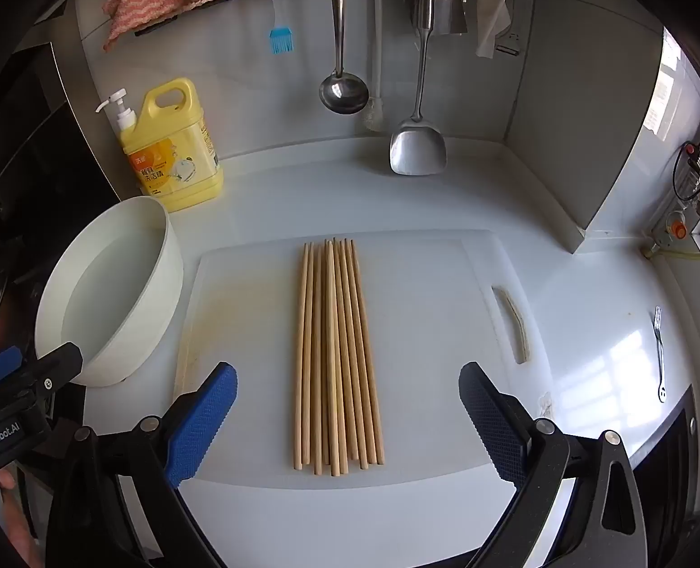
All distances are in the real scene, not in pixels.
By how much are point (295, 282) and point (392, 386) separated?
150mm

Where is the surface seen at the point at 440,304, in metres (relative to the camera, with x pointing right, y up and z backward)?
(0.095, -0.021, -0.280)

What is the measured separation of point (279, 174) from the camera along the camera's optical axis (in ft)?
1.45

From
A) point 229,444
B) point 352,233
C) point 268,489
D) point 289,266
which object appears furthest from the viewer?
point 352,233

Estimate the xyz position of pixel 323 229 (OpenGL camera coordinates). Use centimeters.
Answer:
(-3.5, 7.2, -35.9)

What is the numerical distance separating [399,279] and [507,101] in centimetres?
44.3

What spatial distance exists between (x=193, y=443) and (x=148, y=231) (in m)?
0.41

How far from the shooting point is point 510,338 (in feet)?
0.84

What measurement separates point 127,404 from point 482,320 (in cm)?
42.0

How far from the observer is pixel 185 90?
264 millimetres

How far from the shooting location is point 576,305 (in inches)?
11.19

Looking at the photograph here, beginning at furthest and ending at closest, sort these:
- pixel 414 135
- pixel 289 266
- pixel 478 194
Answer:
pixel 478 194 → pixel 414 135 → pixel 289 266

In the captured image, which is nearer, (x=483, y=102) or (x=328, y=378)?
(x=328, y=378)

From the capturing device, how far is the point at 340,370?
23.5 cm

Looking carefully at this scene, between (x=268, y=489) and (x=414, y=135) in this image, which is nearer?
(x=268, y=489)

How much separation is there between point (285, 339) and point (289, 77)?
0.39 meters

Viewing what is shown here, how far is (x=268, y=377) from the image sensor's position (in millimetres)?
241

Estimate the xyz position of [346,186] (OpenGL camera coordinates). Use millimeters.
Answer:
(-5, 153, -414)

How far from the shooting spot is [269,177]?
1.445 ft

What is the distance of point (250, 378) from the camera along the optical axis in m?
0.24

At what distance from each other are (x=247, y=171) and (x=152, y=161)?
181 millimetres

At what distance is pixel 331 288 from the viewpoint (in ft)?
0.92
